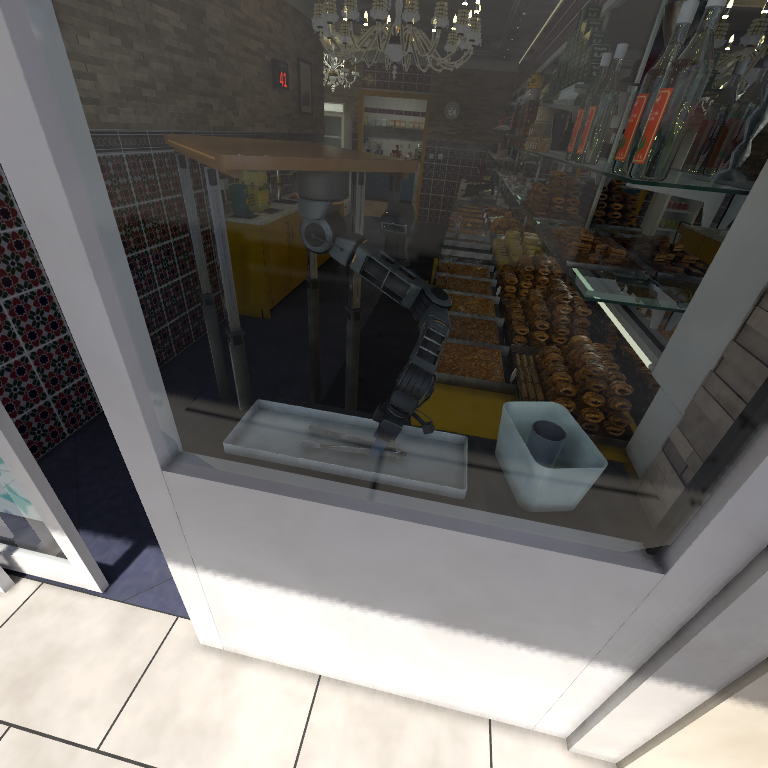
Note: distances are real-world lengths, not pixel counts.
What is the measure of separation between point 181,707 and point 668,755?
1491 mm

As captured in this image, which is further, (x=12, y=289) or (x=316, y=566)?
(x=12, y=289)

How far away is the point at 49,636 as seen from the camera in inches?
55.75

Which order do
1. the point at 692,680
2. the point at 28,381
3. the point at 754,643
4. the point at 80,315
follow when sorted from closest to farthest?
the point at 80,315 → the point at 754,643 → the point at 692,680 → the point at 28,381

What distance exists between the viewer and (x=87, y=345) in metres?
0.733

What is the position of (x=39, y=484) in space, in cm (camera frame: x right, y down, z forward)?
(-108.3, 31.6, 121.0)

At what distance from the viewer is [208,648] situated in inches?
55.97

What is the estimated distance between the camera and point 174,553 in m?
1.102

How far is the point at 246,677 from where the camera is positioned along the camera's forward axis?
1357mm

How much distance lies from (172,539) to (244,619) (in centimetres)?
40.6

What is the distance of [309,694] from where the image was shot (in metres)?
1.330

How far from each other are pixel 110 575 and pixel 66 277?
59.09 inches

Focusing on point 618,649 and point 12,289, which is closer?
point 618,649

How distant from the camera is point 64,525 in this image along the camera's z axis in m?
1.323

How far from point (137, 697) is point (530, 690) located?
1.276 meters

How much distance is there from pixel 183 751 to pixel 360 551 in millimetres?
959

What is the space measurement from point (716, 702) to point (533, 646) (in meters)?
0.411

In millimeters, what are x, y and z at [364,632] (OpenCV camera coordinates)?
(-58, 738, 1144)

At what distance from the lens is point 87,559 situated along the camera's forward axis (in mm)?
1445

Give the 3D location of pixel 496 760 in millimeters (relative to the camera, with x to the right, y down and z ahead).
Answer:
(358, 1197, 1225)

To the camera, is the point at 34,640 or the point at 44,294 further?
the point at 44,294

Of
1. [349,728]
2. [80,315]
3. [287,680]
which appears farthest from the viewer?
[287,680]

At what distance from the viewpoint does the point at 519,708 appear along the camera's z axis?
1.224m
